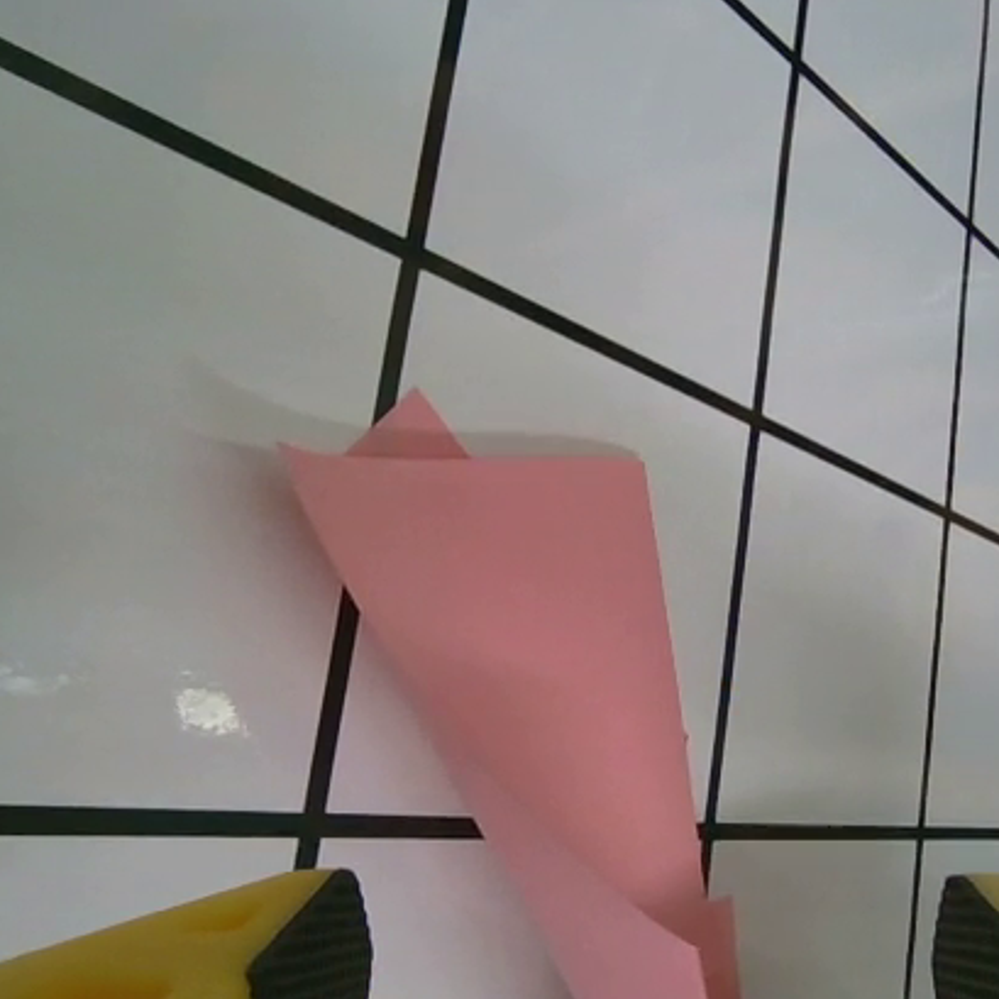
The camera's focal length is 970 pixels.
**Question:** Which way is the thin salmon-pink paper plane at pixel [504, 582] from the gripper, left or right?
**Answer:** left

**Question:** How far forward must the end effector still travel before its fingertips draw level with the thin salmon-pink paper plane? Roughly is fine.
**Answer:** 9 cm

